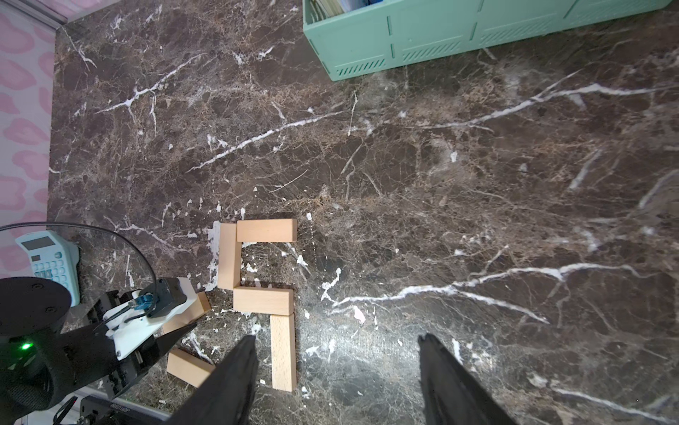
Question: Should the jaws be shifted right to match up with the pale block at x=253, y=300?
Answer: No.

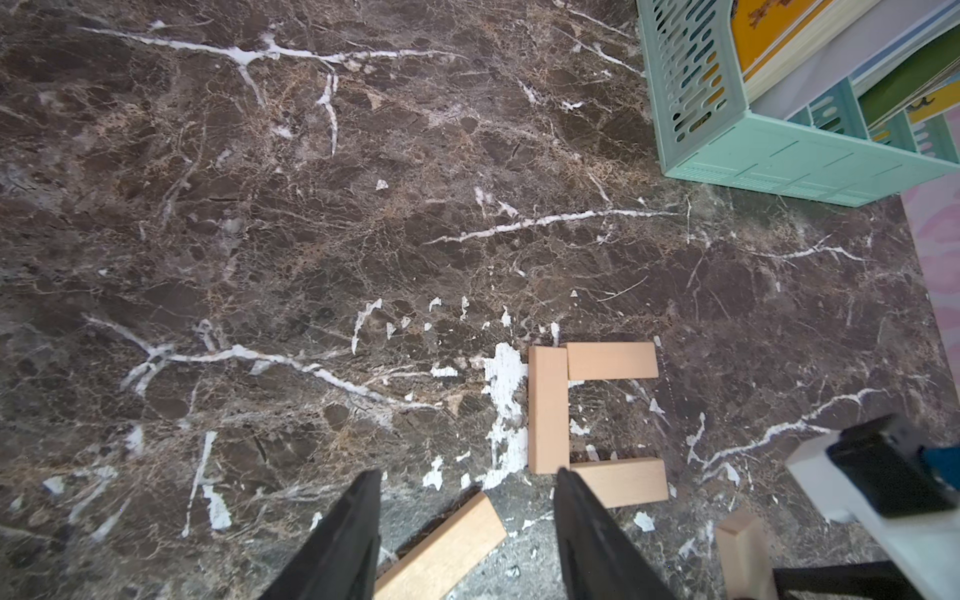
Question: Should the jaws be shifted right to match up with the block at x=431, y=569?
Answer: No.

